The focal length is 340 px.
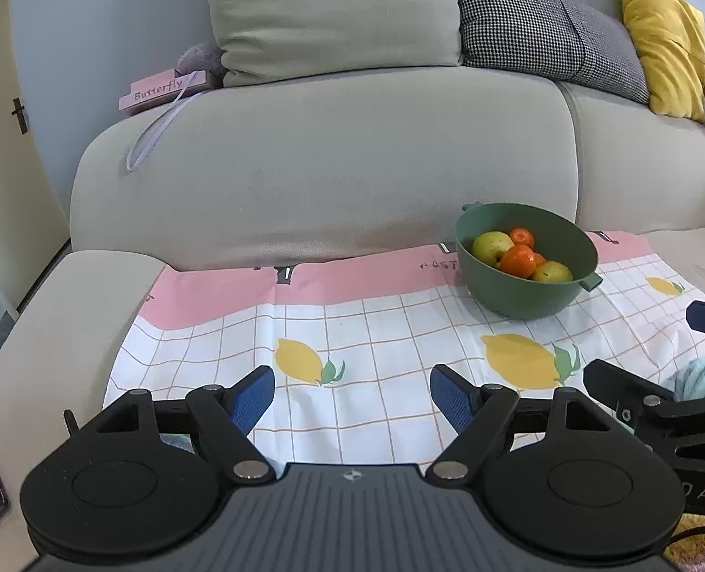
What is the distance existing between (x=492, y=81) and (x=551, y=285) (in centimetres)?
37.7

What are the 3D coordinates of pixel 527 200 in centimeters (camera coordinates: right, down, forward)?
(29.6, -14.5, 50.3)

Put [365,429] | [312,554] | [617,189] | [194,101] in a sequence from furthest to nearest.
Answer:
[617,189] → [194,101] → [365,429] → [312,554]

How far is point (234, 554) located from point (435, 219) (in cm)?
51.2

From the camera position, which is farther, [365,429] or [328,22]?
[328,22]

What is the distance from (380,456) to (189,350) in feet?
0.806

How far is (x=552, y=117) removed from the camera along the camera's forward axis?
1.523ft

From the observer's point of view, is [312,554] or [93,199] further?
[93,199]

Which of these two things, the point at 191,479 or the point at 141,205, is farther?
the point at 141,205

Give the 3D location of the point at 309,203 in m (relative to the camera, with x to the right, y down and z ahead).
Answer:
(-0.064, -0.122, 0.486)

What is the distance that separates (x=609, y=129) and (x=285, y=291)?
672mm

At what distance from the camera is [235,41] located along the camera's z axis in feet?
1.378

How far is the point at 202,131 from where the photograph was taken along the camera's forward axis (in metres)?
0.445

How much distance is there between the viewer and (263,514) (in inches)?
1.86

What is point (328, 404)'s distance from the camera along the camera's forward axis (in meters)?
0.312

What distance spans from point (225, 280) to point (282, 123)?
24.7 cm

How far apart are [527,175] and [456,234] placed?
22.9 cm

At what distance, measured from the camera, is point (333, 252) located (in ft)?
1.693

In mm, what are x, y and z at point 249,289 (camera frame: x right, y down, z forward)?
(-140, 4, 444)

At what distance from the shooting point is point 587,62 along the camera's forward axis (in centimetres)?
41.5

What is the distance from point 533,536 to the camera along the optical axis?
38 millimetres

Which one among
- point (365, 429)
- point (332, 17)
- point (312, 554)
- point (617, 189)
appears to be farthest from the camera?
point (617, 189)

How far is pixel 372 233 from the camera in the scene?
1.667 ft
